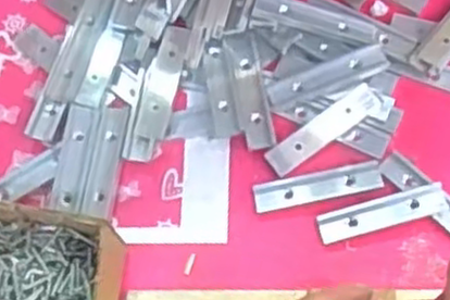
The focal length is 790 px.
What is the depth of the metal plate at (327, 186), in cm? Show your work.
Edge pixels: (253, 200), (382, 174)
True size ≈ 8.2 cm
Apparent size = sqrt((382 - 253)^2 + (200 - 174)^2) = 132 px
Distance from the camera = focal length * true size / apparent size = 790 * 8.2 / 132 = 49.1 cm
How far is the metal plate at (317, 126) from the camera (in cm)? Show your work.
Edge pixels: (271, 167), (375, 92)
True size ≈ 8.1 cm
Apparent size = sqrt((375 - 271)^2 + (167 - 92)^2) = 128 px
Distance from the camera = focal length * true size / apparent size = 790 * 8.1 / 128 = 50.0 cm
